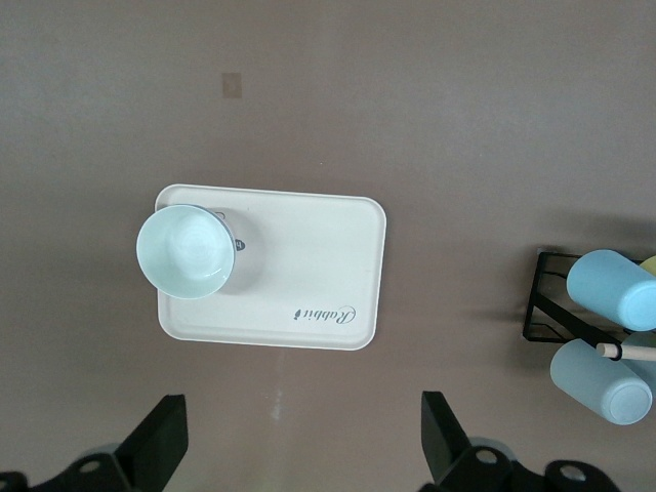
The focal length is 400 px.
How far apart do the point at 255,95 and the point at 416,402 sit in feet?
1.614

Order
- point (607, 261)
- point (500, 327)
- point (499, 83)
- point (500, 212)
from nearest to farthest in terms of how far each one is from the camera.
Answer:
1. point (607, 261)
2. point (499, 83)
3. point (500, 212)
4. point (500, 327)

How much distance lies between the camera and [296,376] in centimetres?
58.9

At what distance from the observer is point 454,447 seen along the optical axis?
0.114m

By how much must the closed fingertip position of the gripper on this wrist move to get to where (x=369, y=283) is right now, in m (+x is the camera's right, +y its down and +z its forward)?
(0.064, -0.016, 0.391)

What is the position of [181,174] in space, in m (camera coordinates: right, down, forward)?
(-0.196, -0.100, 0.521)

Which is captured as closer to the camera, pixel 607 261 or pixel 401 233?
pixel 607 261

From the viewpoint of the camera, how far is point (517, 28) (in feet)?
1.591

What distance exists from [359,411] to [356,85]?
1.526 feet

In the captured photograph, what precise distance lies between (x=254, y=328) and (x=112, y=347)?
21.3 centimetres

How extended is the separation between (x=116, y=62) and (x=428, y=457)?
0.555 meters

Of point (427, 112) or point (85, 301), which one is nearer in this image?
point (427, 112)

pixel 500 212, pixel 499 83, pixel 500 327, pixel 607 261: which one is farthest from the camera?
pixel 500 327

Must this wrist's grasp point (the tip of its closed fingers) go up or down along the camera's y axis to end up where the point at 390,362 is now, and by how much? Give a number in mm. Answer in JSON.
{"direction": "down", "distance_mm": 103}

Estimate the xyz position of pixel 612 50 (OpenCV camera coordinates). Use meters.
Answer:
(0.351, -0.249, 0.492)

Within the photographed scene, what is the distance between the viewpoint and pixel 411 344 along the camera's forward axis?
22.83 inches

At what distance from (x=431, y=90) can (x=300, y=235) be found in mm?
250

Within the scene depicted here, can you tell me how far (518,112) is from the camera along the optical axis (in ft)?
1.666

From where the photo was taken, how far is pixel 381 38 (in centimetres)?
48.6

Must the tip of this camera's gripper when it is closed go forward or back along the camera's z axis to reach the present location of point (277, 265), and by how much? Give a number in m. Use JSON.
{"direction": "forward", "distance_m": 0.384}

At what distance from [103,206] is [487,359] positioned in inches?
22.99

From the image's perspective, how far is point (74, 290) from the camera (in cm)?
55.5

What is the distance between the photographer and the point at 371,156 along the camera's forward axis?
0.518 m

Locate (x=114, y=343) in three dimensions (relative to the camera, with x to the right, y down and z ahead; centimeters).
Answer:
(-31.6, 13.6, 57.4)

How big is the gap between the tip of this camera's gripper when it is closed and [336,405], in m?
0.470

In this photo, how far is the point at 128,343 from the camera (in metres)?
0.574
